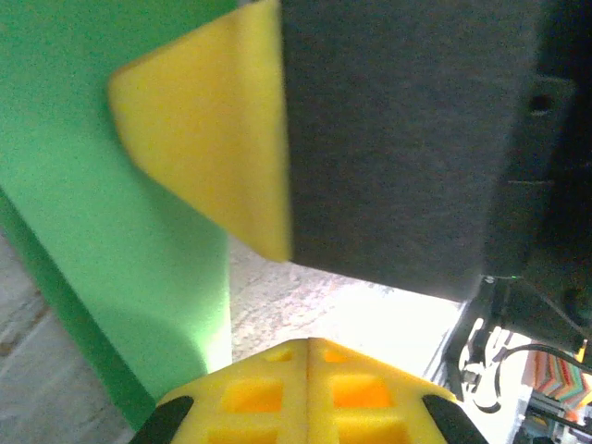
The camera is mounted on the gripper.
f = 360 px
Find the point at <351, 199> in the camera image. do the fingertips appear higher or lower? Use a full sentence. In the camera image, the fingertips appear lower than the point at <351, 199>.
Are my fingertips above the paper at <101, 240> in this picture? No.
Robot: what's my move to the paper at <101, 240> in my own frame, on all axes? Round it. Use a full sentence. Seen from the gripper's frame, the fingertips reach the paper at <101, 240> by moving 4 cm to the left, 4 cm up and 0 cm back.
